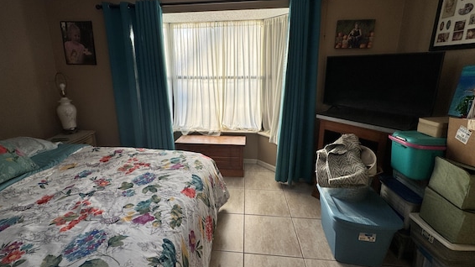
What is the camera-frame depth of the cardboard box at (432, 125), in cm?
139.1
